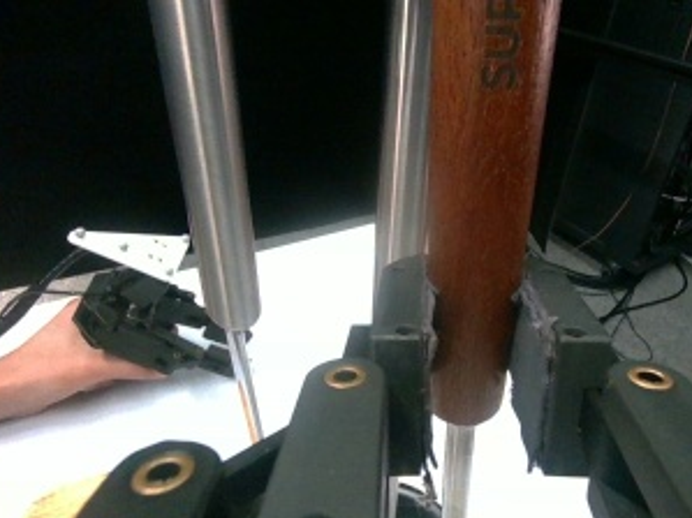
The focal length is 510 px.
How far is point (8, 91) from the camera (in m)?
0.92
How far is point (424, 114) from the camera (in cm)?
15.0
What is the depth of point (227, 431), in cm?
42.4
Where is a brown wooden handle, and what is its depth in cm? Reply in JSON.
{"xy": [491, 33], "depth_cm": 7.1}
